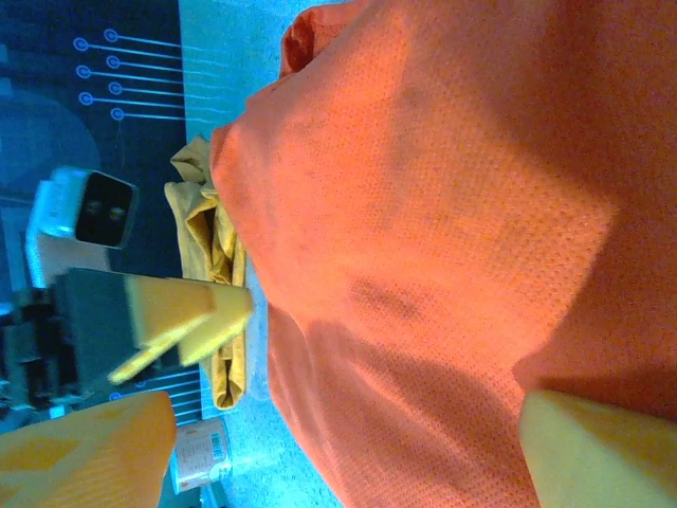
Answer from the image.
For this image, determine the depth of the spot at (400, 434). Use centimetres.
Looks like 13 centimetres.
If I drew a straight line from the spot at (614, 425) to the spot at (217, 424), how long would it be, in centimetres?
roughly 51 centimetres
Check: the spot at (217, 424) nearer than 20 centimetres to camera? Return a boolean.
false
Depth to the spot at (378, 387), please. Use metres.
The camera is 0.14 metres from the spot at (378, 387).
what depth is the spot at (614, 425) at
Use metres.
0.07 metres, roughly.
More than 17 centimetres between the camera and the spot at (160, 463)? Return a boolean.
false
